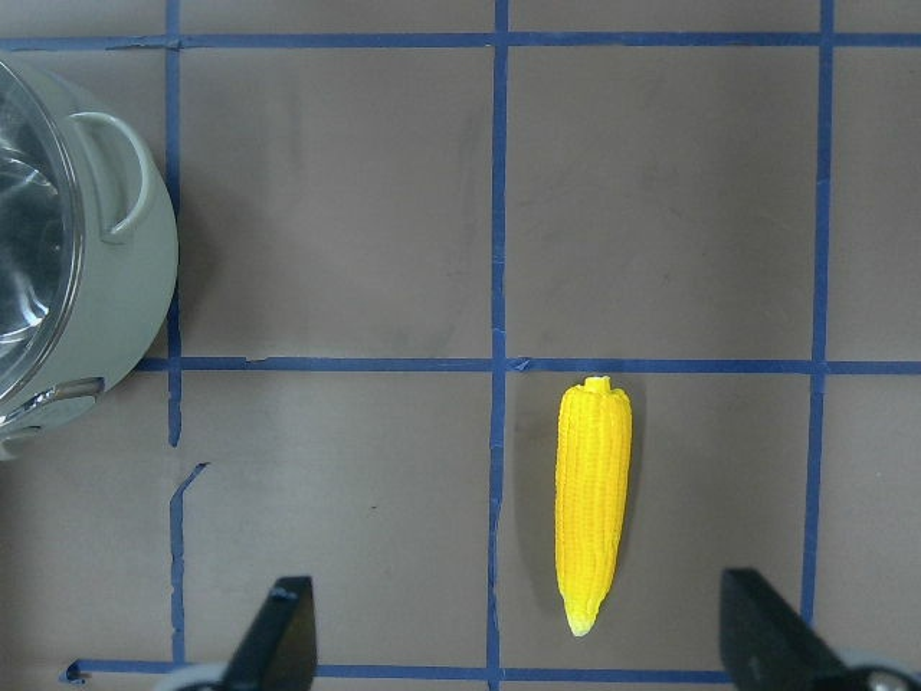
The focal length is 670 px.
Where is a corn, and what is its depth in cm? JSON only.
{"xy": [593, 446], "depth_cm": 45.7}
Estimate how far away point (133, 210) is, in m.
0.38
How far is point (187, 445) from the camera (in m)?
0.51
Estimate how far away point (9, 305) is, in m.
0.46
